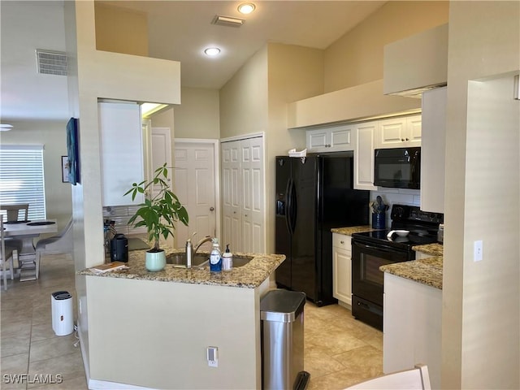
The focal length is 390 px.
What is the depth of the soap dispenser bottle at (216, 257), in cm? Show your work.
Edge pixels: (215, 237), (215, 272)
True span ≈ 22.1 cm
Apparent span = 272 - 237 = 35 px
Distance from the camera = focal length * true span / apparent span = 390 * 22.1 / 35 = 246.3 cm
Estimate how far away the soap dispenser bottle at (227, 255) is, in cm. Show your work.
Edge pixels: (227, 244), (227, 271)
True span ≈ 17.4 cm
Apparent span = 271 - 244 = 27 px
Distance from the camera = focal length * true span / apparent span = 390 * 17.4 / 27 = 251.3 cm
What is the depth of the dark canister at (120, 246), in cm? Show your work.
Edge pixels: (119, 233), (119, 261)
True span ≈ 20.1 cm
Apparent span = 261 - 233 = 28 px
Distance from the camera = focal length * true span / apparent span = 390 * 20.1 / 28 = 280.0 cm
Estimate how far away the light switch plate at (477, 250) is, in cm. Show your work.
Edge pixels: (478, 240), (478, 261)
True span ≈ 11.0 cm
Apparent span = 261 - 240 = 21 px
Distance from the camera = focal length * true span / apparent span = 390 * 11.0 / 21 = 204.3 cm
